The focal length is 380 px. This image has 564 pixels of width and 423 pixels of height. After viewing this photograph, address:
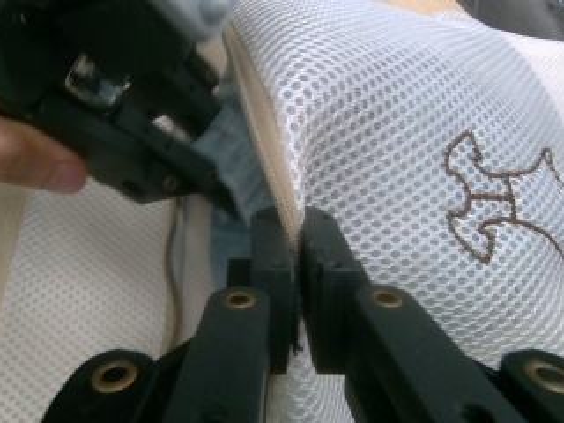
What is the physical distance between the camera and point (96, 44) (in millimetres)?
119

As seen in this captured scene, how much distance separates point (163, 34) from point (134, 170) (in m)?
0.055

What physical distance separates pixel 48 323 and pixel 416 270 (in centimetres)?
17.3

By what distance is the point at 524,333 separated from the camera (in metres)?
0.154

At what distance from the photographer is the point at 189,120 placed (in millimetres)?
178

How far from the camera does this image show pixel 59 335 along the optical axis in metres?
0.182

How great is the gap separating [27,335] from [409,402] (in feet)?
0.635

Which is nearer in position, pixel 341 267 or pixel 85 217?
pixel 341 267

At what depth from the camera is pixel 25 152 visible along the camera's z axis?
0.403 feet

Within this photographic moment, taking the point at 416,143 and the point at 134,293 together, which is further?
the point at 134,293

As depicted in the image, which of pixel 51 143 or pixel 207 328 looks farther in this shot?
pixel 51 143

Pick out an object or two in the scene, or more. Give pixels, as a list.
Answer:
- brown embroidered emblem (510,207)

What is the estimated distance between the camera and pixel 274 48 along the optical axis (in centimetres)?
12.6

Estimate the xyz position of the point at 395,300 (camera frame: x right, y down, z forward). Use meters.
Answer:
(0.021, 0.016, 0.072)

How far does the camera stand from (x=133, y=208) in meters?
0.214

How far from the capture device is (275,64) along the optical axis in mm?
119

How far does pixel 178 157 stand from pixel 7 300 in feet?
0.389

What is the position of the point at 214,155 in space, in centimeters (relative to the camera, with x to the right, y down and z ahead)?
(-3.2, -2.6, 17.6)
